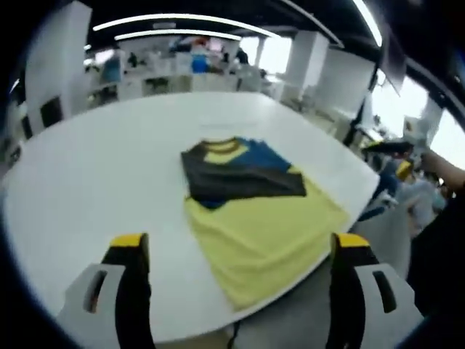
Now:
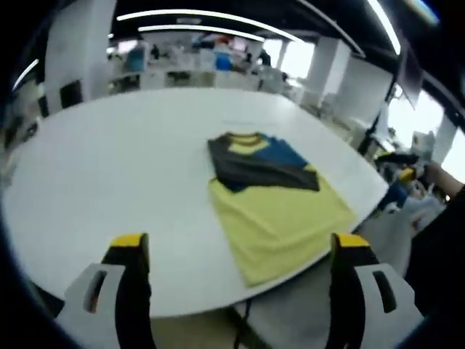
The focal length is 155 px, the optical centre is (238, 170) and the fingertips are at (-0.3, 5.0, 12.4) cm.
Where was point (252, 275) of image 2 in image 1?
[238, 298]
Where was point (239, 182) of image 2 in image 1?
[217, 197]
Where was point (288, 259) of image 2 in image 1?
[276, 276]
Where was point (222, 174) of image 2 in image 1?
[197, 190]
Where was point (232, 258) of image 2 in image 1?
[215, 282]
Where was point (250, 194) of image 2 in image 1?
[229, 209]
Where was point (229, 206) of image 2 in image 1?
[207, 226]
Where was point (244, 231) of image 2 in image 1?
[225, 251]
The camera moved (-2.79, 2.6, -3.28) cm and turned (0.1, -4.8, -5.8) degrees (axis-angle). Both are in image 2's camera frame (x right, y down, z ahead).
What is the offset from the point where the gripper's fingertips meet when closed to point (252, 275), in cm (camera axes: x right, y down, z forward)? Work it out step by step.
In image 1: (238, 298)
Lens distortion: too large to triangulate
Depth ≈ 21.9 cm
Right of the camera ≈ 2.4 cm
Down from the camera ≈ 17.7 cm
From the fingertips = (right, down, depth) - fingertips = (2.4, 17.7, 21.9) - (-0.3, 5.0, 12.4) = (2.7, 12.7, 9.5) cm
Between the fingers? no
